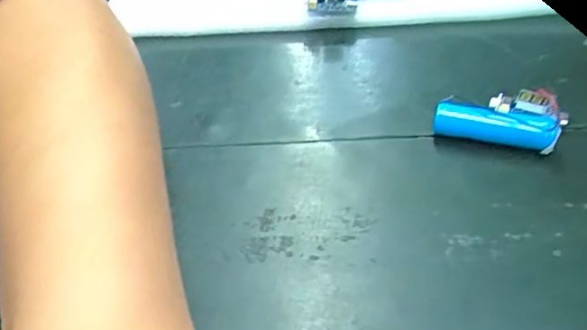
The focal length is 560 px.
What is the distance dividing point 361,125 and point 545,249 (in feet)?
0.326

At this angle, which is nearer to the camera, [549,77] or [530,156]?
[530,156]

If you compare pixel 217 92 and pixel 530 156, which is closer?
pixel 530 156

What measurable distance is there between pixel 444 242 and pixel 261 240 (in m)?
0.068

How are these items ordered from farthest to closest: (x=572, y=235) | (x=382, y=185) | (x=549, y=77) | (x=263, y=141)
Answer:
(x=549, y=77), (x=263, y=141), (x=382, y=185), (x=572, y=235)

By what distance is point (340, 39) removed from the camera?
331mm

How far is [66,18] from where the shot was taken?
21.1 cm

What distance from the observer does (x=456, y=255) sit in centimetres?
20.4

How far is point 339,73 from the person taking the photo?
0.305 meters

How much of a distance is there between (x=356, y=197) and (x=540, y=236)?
2.74 inches

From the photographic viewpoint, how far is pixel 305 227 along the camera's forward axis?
0.214 m

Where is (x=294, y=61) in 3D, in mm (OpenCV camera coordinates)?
(0, -59, 318)

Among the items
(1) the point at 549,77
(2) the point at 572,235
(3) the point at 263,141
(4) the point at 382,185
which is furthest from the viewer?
(1) the point at 549,77

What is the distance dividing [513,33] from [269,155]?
175 millimetres

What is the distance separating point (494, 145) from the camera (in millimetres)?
244

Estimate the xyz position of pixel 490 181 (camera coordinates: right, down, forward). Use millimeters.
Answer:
(80, 7, 228)

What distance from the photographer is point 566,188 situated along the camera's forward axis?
225 millimetres

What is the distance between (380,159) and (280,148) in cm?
4.5

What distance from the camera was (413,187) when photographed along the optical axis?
9.08 inches

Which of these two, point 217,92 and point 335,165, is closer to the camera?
point 335,165

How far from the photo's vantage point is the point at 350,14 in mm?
338

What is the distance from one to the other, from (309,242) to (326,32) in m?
0.169

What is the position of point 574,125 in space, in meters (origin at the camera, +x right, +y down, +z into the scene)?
(0.127, -0.018, 0.253)
